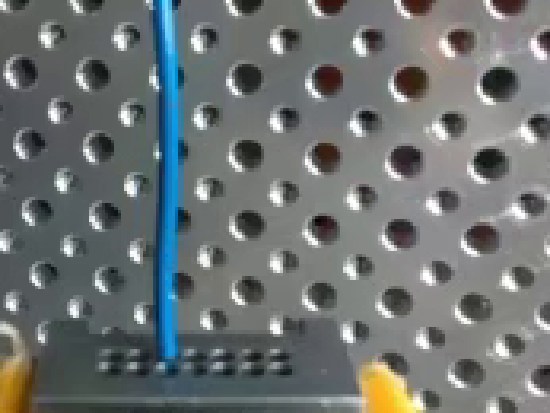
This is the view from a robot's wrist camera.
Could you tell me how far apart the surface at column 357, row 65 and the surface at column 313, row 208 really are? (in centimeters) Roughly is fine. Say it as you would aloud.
Four centimetres.

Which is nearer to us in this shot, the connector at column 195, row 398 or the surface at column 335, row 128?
The connector at column 195, row 398.

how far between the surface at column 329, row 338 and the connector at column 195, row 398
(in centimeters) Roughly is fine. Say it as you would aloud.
Two centimetres.

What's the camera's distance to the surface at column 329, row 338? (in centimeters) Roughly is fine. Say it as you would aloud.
Fourteen centimetres.

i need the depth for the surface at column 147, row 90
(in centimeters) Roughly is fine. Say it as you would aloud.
Twenty-five centimetres.

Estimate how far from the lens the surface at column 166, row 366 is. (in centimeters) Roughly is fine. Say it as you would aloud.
Thirteen centimetres.

